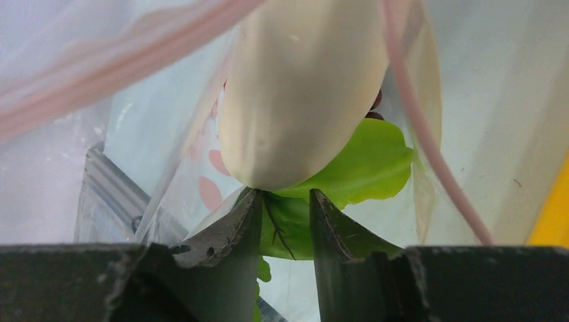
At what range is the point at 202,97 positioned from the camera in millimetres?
379

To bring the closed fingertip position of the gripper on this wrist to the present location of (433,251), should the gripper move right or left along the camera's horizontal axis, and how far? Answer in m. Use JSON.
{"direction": "right", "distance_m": 0.018}

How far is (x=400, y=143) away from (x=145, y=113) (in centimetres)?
40.1

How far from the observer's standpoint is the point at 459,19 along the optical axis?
0.220 m

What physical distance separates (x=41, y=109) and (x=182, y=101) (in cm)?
27.0

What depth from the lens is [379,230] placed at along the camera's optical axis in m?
0.265

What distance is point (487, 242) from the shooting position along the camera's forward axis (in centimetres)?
22.0

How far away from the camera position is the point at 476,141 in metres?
0.220

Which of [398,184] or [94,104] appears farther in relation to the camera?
[94,104]

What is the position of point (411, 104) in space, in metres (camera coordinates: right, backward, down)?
(0.105, -0.242, -0.049)

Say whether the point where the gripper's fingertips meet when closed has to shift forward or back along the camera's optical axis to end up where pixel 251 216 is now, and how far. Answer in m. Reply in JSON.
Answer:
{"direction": "back", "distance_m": 0.046}

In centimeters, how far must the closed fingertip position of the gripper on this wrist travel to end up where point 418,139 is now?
15.0

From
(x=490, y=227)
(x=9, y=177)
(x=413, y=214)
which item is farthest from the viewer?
(x=9, y=177)

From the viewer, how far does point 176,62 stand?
1.323 feet

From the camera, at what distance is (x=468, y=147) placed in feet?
0.730

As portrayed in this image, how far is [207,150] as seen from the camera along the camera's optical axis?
379 mm

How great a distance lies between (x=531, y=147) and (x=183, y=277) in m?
0.248

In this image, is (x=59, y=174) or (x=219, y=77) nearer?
(x=219, y=77)

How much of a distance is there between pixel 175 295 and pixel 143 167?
47.3 centimetres

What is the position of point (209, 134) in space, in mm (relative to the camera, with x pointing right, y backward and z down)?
(-102, -376, -36)

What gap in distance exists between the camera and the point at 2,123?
17.37 inches

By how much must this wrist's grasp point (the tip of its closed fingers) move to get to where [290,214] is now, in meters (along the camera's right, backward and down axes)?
(0.002, -0.008, 0.011)

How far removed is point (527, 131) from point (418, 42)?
0.343ft

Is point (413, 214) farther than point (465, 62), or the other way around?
point (413, 214)

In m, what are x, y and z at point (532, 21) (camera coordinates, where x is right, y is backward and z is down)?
(0.170, -0.198, -0.097)

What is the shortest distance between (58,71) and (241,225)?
21.32 inches

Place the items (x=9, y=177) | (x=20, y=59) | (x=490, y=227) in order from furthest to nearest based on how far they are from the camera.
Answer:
1. (x=9, y=177)
2. (x=20, y=59)
3. (x=490, y=227)
